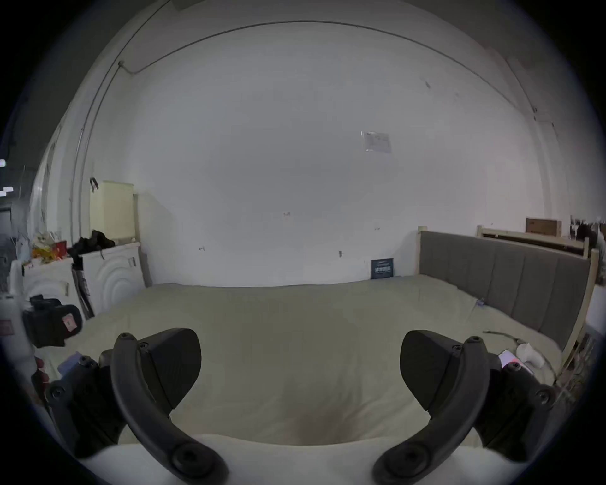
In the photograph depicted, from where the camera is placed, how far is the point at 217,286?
3.915 feet

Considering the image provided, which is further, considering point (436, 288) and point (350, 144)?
point (350, 144)

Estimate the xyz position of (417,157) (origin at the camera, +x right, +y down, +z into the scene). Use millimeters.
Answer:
(882, -660, 1095)

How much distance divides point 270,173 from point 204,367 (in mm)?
1095

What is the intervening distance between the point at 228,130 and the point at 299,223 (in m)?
0.872

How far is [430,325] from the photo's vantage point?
50.8cm

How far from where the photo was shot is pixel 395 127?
1067 millimetres

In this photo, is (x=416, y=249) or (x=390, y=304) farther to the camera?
(x=416, y=249)

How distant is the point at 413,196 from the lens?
1.130m

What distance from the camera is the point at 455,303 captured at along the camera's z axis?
570mm

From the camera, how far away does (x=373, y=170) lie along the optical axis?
1112 millimetres

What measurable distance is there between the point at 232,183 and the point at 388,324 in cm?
119.3

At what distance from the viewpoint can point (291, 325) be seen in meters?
0.651

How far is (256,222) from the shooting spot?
114.9 centimetres

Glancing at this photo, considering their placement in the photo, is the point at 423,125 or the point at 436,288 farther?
the point at 423,125

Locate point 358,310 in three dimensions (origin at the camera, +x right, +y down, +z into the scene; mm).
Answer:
(242, 297, 731)

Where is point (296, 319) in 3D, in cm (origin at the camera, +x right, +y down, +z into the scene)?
(-2.8, 31.7, 69.9)

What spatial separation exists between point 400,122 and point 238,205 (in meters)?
1.373

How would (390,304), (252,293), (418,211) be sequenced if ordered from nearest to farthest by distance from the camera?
(390,304)
(252,293)
(418,211)

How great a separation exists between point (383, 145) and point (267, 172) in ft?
2.803

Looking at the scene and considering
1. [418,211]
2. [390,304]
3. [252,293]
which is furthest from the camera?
[418,211]

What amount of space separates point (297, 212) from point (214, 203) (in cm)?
58.3

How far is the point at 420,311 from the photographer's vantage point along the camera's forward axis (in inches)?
24.15
